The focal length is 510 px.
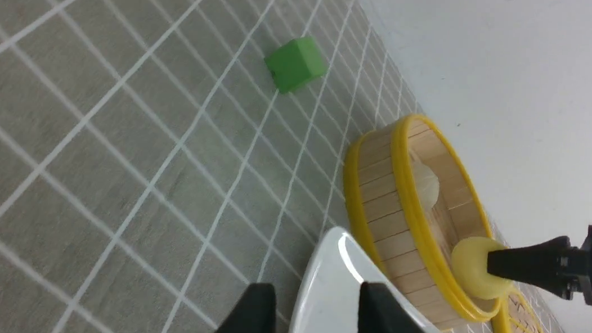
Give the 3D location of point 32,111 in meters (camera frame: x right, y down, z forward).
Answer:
(-0.119, -0.025, 0.233)

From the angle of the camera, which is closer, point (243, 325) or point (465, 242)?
point (243, 325)

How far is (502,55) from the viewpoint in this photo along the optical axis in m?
0.744

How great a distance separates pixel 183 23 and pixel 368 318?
301 millimetres

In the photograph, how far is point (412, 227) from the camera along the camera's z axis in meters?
0.439

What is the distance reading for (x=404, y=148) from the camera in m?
0.461

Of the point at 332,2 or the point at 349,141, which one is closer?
the point at 349,141

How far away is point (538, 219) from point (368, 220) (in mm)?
557

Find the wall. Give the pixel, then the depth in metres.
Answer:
(499, 61), 0.750 metres

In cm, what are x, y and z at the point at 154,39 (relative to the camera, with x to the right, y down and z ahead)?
(-8.8, -7.9, 32.2)

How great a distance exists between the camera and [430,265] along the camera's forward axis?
44.3 cm

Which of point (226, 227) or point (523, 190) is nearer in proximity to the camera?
point (226, 227)

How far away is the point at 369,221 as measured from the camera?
45.5 centimetres

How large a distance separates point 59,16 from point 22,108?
0.063 meters

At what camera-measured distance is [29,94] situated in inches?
9.23

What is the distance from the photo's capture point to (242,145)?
1.173 feet

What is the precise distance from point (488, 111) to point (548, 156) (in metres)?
0.127

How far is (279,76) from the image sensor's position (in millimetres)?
437
